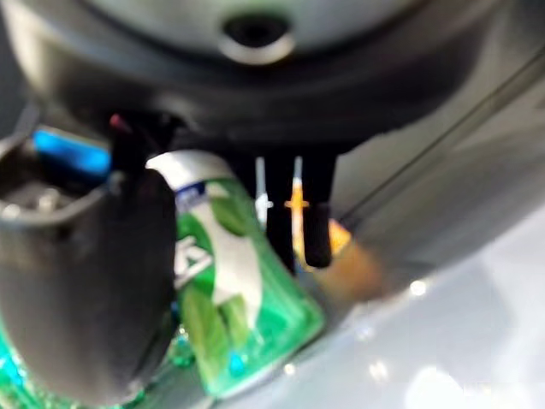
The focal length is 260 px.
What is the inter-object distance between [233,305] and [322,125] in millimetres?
55

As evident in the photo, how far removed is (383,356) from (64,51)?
3.55 inches

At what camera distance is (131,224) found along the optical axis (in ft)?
0.185

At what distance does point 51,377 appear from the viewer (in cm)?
6.0

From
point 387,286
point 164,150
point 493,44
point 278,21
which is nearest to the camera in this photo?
point 278,21

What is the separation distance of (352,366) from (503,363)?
0.074 m

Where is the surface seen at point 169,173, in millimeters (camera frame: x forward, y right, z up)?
(79, -31, 9)

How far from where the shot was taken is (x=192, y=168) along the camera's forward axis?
0.081 meters

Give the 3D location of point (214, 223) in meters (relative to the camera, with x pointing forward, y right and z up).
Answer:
(0.080, -0.018, -0.006)

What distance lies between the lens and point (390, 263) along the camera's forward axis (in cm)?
11.6

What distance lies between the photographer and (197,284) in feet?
0.246

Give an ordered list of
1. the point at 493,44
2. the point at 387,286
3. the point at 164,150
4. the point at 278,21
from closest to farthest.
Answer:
the point at 278,21
the point at 164,150
the point at 387,286
the point at 493,44

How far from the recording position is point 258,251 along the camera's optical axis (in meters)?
0.081

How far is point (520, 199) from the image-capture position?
9.0cm

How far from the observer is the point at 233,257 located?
7.7 cm

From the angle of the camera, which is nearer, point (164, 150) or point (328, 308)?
point (164, 150)

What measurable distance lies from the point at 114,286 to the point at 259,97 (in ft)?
0.166

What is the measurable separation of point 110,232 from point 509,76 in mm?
324

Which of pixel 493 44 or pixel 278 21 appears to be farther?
pixel 493 44

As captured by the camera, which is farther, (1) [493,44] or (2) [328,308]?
(1) [493,44]

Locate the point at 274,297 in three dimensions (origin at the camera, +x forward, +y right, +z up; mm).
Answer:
(75, 0, -27)

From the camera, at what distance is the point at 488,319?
0.097 m

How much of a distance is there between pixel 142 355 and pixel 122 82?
67 millimetres
